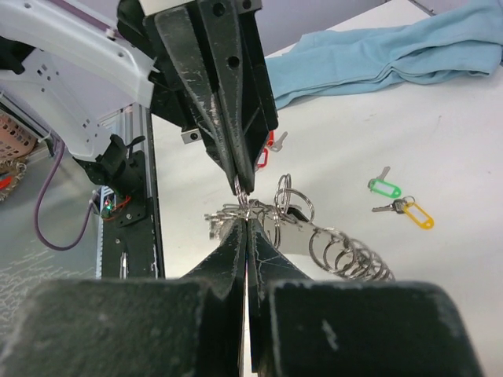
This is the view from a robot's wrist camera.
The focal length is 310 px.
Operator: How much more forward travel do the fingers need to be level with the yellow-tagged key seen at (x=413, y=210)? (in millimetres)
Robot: 186 millimeters.
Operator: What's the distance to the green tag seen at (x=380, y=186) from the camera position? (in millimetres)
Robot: 500 millimeters.
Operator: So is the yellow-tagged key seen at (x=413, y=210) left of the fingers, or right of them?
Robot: Right.
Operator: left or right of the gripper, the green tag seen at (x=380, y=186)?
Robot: Right.
